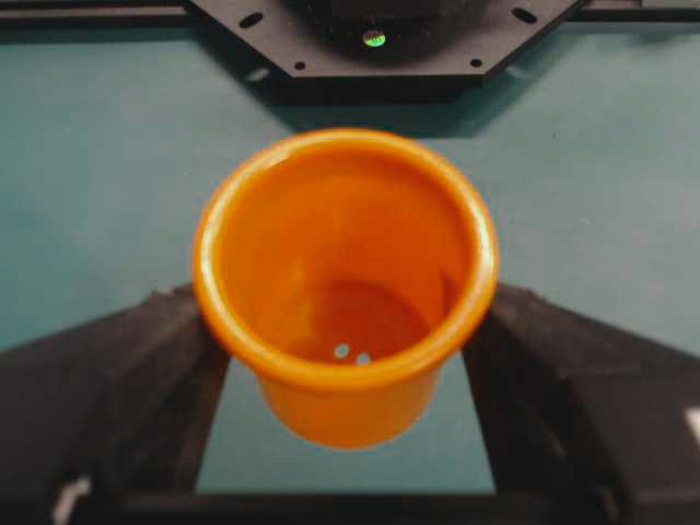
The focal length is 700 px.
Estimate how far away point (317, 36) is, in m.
0.31
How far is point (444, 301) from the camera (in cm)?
14.6
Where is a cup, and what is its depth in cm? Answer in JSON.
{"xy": [347, 275], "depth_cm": 16.1}
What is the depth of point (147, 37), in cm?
33.9
